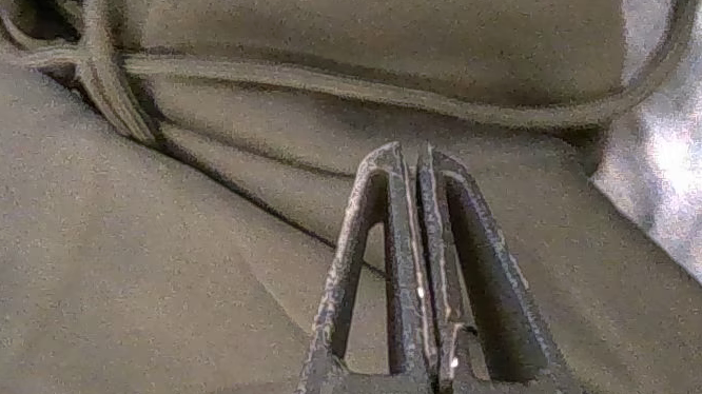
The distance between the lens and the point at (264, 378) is 19 centimetres.
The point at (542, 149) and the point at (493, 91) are 2 centimetres apart.
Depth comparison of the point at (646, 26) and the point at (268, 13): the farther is the point at (646, 26).
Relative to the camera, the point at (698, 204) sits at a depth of 17 centimetres.
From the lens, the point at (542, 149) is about 16 centimetres away.
